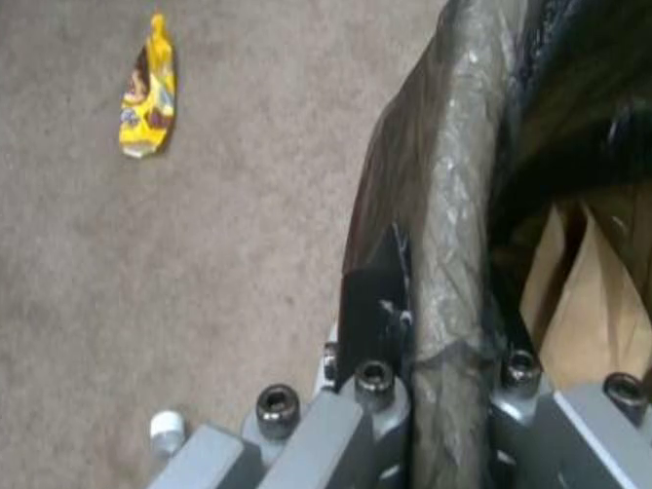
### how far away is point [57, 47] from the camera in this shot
It's 83.0 cm away.

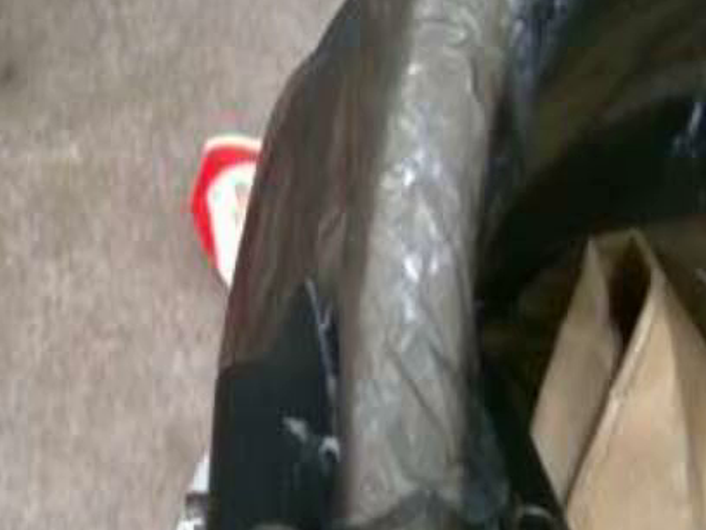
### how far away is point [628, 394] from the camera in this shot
It's 27.6 cm away.

